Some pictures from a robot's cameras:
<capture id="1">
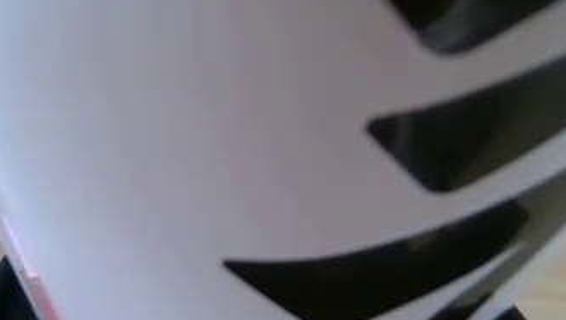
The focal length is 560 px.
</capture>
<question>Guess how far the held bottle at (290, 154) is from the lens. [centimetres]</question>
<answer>4.4 cm</answer>
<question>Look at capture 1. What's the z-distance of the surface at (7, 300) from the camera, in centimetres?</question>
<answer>8.2 cm</answer>
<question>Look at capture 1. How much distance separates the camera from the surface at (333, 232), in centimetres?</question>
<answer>4.9 cm</answer>
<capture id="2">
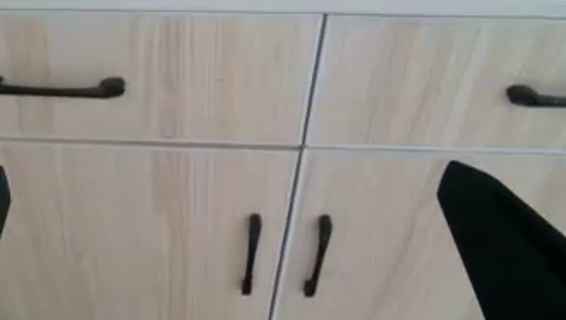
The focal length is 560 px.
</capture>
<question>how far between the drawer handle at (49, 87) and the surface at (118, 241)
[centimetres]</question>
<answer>20.4 cm</answer>
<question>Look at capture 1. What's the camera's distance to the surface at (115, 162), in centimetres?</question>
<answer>4.4 cm</answer>
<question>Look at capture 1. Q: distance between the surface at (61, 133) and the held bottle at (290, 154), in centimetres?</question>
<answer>1.8 cm</answer>
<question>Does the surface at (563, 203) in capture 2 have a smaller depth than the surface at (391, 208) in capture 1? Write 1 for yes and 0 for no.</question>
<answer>0</answer>
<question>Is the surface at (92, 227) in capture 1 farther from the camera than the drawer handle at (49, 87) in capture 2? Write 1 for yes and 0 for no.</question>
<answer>0</answer>
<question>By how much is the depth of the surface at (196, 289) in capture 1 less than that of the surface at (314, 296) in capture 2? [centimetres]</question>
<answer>63.1 cm</answer>
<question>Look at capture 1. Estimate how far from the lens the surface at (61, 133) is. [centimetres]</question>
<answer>4.3 cm</answer>
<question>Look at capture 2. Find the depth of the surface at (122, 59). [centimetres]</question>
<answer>43.9 cm</answer>
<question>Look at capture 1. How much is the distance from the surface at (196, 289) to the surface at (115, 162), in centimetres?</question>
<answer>1.6 cm</answer>
